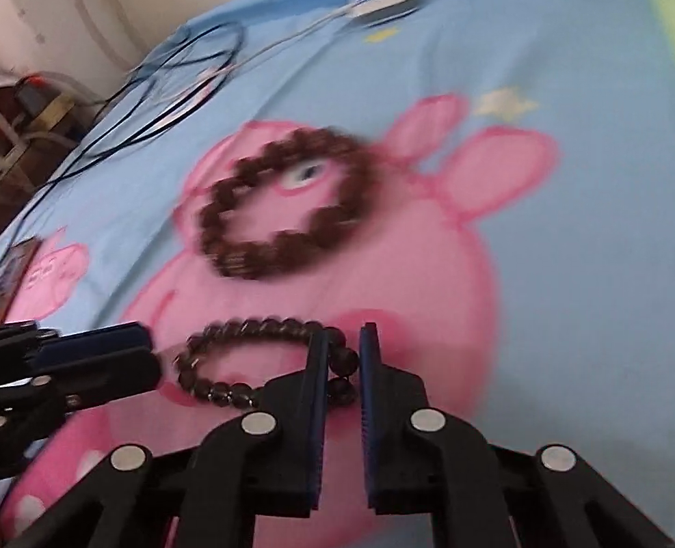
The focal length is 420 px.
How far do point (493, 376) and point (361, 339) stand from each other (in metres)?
0.041

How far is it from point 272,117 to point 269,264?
5.39 inches

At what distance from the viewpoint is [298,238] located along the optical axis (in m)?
0.170

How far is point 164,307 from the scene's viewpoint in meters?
0.200

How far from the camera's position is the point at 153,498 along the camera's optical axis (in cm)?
6.4

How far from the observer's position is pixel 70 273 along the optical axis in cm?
27.2

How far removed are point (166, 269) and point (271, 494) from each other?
0.579 ft

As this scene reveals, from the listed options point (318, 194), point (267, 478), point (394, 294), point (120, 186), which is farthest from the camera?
point (120, 186)

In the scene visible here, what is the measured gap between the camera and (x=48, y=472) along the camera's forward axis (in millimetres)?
170

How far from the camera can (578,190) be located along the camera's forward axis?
136 millimetres

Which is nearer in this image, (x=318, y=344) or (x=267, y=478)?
(x=267, y=478)

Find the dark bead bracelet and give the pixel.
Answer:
(243, 360)

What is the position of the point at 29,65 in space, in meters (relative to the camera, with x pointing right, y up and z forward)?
(-0.594, 0.380, 0.568)

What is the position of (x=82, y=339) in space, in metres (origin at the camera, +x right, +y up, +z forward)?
(-0.104, -0.029, 0.148)

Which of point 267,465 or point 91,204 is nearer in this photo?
point 267,465

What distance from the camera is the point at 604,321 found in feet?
0.352

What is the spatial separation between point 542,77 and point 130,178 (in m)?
0.315

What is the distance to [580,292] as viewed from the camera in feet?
0.381
